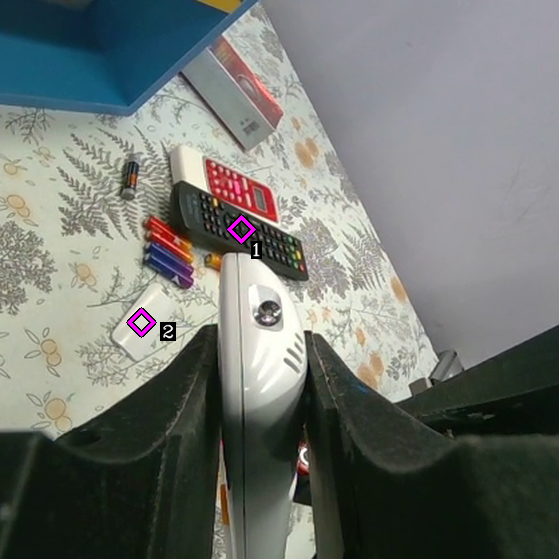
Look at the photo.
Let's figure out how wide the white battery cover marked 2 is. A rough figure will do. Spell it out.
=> Three centimetres.
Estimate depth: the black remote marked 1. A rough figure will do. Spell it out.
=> Forty-seven centimetres.
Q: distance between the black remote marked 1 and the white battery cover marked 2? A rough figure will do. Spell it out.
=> Fourteen centimetres.
